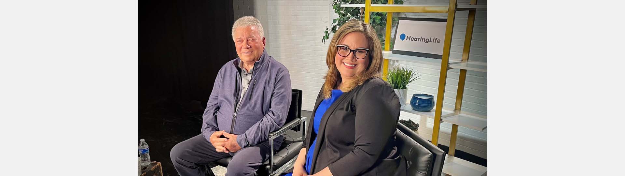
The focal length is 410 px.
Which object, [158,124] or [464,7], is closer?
[464,7]

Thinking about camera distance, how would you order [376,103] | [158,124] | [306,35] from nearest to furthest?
1. [376,103]
2. [306,35]
3. [158,124]

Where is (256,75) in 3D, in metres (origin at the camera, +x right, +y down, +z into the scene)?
(-0.27, -0.06, 1.96)

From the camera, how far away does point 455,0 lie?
1.63 metres

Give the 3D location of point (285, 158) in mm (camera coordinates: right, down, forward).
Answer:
(-134, 350, 2041)

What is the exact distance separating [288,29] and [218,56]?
40 centimetres

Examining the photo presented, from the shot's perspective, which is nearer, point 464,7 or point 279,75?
point 464,7

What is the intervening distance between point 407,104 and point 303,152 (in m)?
0.53

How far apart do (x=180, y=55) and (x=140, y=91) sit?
0.98ft

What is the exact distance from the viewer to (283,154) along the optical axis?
6.73 ft

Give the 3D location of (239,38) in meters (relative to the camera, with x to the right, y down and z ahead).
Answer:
(-0.35, -0.24, 1.98)

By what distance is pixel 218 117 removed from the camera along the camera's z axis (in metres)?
2.09

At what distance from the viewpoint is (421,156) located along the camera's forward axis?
167 centimetres

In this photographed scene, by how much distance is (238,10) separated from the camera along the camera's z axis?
2.01 metres

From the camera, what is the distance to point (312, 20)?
189 cm

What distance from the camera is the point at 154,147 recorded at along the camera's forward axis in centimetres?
227

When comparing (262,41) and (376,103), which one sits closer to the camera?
(376,103)

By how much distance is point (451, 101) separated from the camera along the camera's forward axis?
1802 millimetres

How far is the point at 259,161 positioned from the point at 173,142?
0.55 metres

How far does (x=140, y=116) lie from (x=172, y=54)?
1.32 feet

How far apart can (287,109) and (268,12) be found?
0.47 m

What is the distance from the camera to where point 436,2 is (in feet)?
5.47

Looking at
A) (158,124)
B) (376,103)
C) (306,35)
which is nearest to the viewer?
(376,103)
